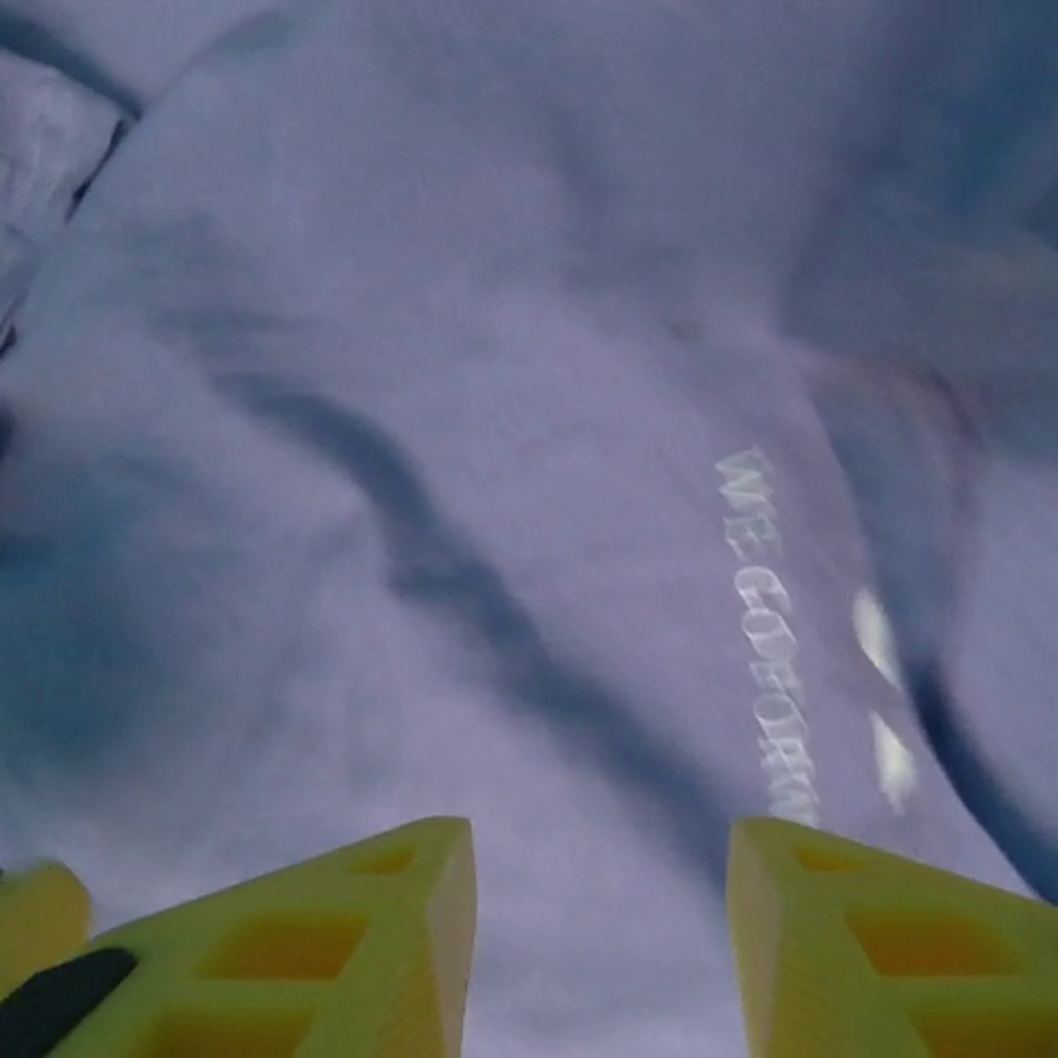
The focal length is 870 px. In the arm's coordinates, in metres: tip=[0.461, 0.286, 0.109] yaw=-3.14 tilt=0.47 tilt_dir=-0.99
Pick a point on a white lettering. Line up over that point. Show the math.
White lettering: pixel (772, 662)
Going straight down, the gripper lands at: (717, 672)
Offset right in the image: about 0.011 m
Offset up in the image: about 0.003 m
Image right, in the arm's axes = (cos(yaw), sin(yaw)) = (cos(-3.14), sin(-3.14)) = (-1.000, -0.002)
Image up, in the arm's axes = (-sin(yaw), cos(yaw)) = (0.002, -1.000)
Move = offset right * image right + offset up * image up = 0.011 * (-1.000, -0.002) + 0.003 * (0.002, -1.000) = (-0.011, -0.003) m
Goal = tip + move = (0.461, 0.286) + (-0.011, -0.003) = (0.450, 0.283) m
Length of the move = sqrt((-0.011)^2 + (-0.003)^2) = 0.011 m
Already lined up (within 0.02 m)? 0.011 < 0.02, so yes
